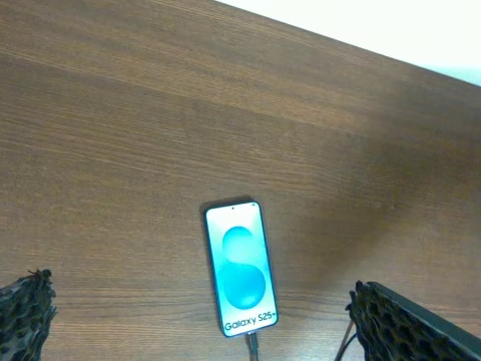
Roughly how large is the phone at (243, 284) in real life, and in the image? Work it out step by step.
True size ≈ 15.6 cm
Edge pixels: (232, 205), (251, 331)
Apparent size = √((251 − 232)² + (331 − 205)²) = 127 px
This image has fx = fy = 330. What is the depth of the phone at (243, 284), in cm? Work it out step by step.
Depth = focal length × true size / apparent size = 330 × 15.6 / 127 = 40.5 cm
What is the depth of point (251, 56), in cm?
45.6
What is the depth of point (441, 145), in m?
0.549
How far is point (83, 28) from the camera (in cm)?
39.0
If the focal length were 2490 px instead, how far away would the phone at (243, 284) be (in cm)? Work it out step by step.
Depth = focal length × true size / apparent size = 2490 × 15.6 / 127 = 305.9 cm
